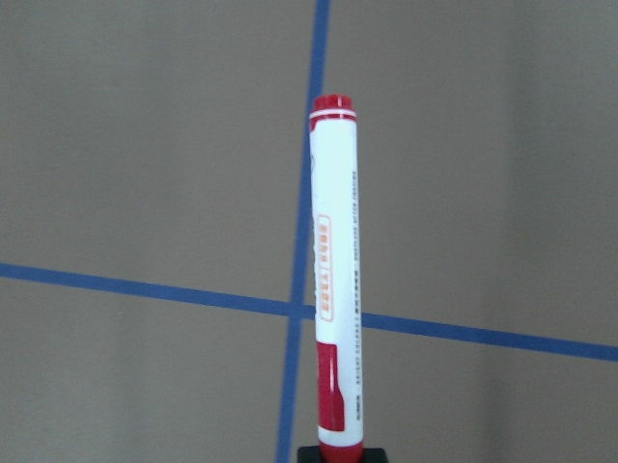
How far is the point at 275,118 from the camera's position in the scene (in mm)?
307

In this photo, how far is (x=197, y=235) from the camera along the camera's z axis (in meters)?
0.310

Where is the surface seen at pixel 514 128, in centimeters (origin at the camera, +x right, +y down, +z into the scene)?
(13.7, -7.0, 29.9)

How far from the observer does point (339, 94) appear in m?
0.305

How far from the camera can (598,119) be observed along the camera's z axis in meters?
0.297

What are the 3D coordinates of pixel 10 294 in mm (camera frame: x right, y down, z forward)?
(-212, 44, 317)

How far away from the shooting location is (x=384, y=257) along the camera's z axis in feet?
0.997

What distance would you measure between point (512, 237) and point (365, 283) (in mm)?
102

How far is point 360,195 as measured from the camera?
305 millimetres

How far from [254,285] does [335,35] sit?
18.0cm

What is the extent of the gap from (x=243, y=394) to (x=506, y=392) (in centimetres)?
17.8

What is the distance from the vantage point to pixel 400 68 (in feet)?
0.994

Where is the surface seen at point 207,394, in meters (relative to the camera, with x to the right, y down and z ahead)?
(-0.071, 0.111, 0.310)

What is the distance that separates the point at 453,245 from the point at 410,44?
139 mm

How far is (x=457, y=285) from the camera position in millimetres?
301

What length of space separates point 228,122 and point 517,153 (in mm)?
196

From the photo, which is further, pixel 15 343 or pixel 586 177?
pixel 15 343

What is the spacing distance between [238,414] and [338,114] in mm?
247

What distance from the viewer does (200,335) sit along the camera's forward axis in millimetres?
310
